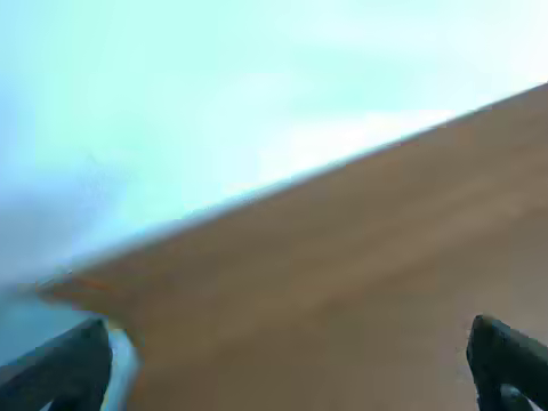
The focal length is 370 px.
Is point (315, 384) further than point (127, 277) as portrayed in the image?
No

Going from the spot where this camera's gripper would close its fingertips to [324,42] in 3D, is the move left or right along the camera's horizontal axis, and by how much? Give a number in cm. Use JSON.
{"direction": "right", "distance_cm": 3.7}

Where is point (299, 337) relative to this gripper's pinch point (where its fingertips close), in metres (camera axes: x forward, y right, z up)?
(0.283, 0.023, -0.101)

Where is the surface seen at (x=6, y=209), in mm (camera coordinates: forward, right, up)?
(328, -230, -3)

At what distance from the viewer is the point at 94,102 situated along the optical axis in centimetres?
26.6

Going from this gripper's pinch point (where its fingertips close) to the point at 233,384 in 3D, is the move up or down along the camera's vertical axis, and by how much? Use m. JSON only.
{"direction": "down", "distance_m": 0.142}

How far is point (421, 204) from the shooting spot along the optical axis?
1.394 ft

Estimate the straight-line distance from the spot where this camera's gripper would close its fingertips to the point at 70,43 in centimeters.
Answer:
22.3

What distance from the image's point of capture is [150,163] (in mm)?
344

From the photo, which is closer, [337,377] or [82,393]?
[82,393]

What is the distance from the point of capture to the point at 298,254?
41.5cm

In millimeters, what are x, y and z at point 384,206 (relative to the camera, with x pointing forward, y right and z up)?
(429, 129, -1)

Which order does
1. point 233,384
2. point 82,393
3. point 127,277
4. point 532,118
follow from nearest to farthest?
point 82,393 → point 233,384 → point 127,277 → point 532,118

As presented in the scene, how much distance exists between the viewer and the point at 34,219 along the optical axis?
35.3 cm

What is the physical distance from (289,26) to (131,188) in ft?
0.693

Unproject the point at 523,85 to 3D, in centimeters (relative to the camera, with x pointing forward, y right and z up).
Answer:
(46.4, 32.6, 15.7)

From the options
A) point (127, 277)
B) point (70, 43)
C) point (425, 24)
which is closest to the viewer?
point (70, 43)

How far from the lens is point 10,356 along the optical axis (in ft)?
1.285

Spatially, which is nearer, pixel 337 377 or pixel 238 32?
pixel 238 32

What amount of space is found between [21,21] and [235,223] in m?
0.278

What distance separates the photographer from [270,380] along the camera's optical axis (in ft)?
1.195

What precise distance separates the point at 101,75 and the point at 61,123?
0.170ft

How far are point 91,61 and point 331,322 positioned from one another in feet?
1.017

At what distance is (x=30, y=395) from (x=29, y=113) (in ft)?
0.796

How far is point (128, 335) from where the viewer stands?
396 millimetres

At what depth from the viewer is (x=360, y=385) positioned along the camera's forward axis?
1.162 feet

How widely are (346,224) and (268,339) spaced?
0.501 ft
